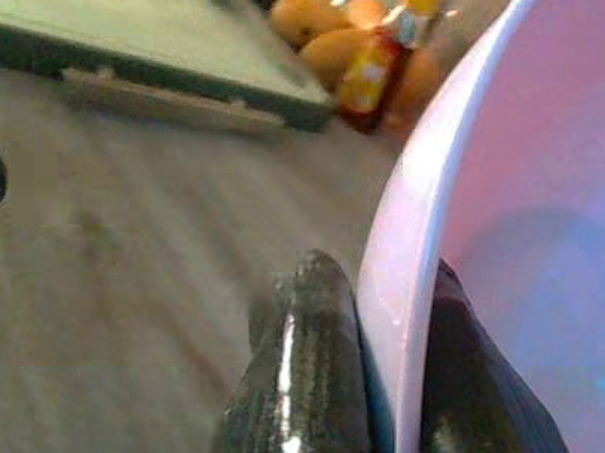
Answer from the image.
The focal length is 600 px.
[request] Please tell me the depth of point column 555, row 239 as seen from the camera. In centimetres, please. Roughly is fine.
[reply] 13 cm.
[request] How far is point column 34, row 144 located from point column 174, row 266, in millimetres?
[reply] 92 mm.
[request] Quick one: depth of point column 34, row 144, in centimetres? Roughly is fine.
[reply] 28 cm.
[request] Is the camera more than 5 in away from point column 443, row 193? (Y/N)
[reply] N.
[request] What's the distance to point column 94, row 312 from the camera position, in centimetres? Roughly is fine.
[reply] 21 cm.
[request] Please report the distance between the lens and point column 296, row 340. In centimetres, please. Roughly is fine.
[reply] 7 cm.
